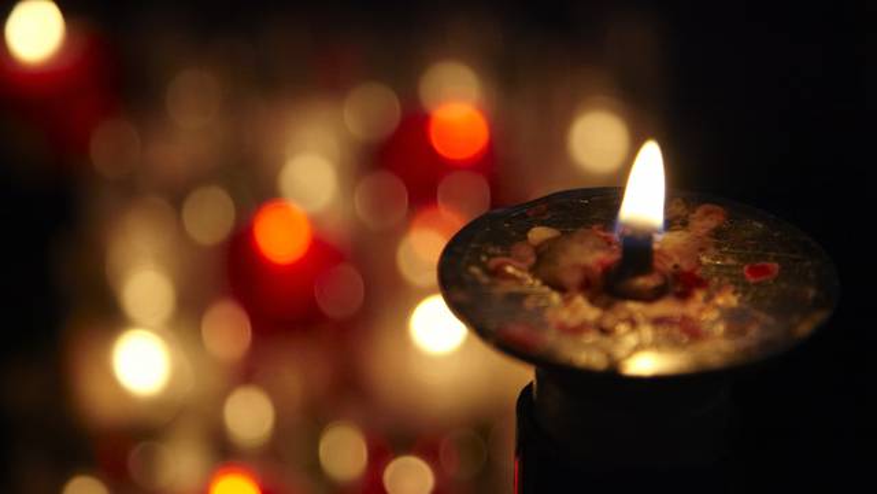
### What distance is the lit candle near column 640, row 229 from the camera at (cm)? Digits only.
41.8

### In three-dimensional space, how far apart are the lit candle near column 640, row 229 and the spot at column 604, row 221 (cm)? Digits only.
3.3

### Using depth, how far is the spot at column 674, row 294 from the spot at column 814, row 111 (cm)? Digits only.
21.3

